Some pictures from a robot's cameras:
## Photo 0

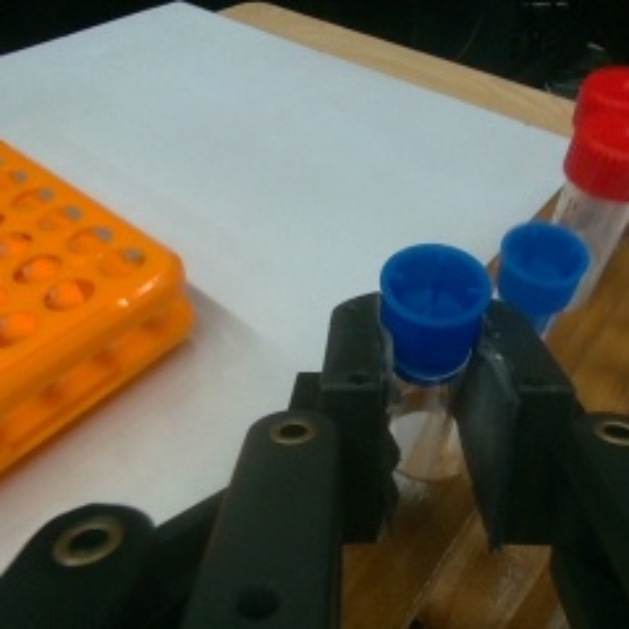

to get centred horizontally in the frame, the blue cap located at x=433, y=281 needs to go left.
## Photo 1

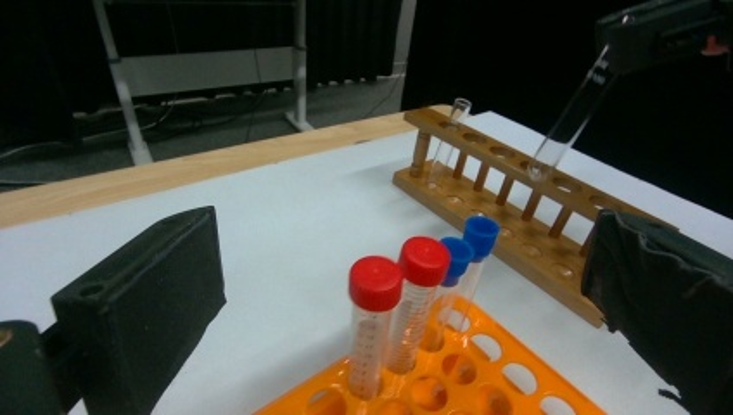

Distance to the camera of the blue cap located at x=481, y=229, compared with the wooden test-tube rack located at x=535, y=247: closer.
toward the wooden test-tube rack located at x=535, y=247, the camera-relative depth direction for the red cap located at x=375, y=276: farther
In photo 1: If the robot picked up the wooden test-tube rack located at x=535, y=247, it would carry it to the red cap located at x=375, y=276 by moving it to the left in the frame.
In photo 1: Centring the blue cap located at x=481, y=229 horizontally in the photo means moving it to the left.
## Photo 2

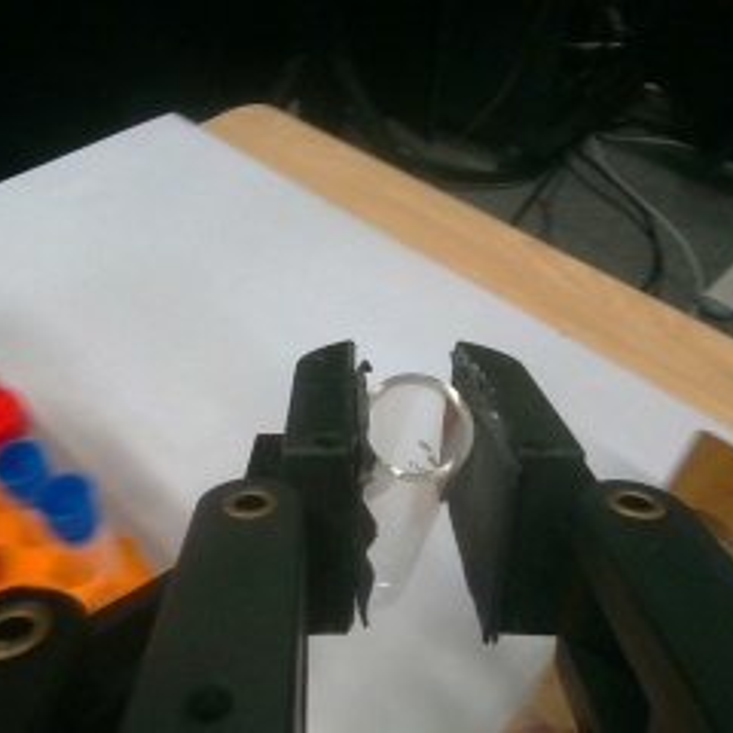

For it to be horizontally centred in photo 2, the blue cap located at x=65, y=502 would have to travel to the right.
